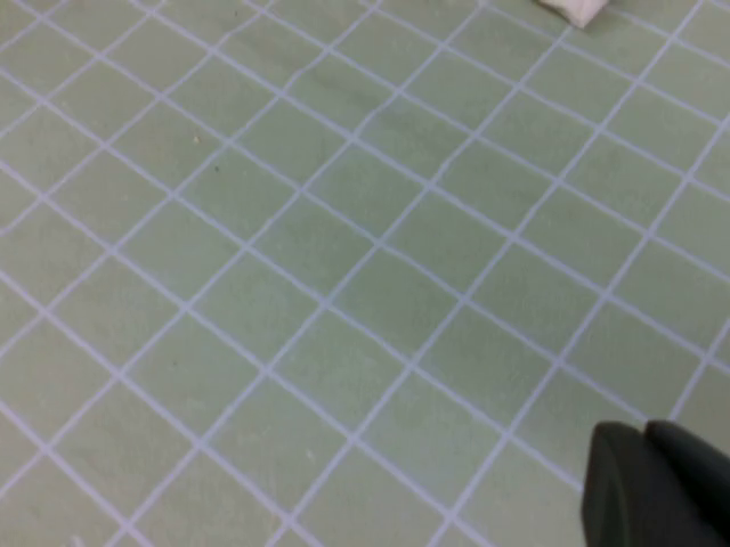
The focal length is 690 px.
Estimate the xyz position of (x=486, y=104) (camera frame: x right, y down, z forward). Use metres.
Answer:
(0.064, -0.096, 0.363)

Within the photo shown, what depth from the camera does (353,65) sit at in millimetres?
375

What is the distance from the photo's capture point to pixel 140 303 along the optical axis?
309 millimetres

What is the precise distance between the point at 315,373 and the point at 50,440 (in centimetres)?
10.9

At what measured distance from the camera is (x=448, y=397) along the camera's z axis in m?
0.290

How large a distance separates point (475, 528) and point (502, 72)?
236mm

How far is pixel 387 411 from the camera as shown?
0.940ft

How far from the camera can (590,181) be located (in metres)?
0.340

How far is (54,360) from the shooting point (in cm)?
29.6

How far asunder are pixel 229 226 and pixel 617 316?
181 mm

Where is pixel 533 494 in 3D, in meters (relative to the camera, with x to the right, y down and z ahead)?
(0.066, 0.080, 0.272)

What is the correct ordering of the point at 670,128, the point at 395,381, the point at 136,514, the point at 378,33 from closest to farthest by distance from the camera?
the point at 136,514 → the point at 395,381 → the point at 670,128 → the point at 378,33

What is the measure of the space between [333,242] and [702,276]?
0.553 ft

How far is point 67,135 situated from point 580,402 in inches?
10.90

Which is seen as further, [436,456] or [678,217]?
[678,217]

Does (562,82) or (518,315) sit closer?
(518,315)

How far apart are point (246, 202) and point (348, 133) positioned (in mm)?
64

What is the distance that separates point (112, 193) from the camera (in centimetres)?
33.6

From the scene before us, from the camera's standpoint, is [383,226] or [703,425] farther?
[383,226]

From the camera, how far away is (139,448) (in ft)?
0.915

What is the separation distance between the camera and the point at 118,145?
0.349m

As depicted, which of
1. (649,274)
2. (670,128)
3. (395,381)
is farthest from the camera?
(670,128)

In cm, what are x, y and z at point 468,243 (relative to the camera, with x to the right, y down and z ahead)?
(4.9, -2.1, 32.4)
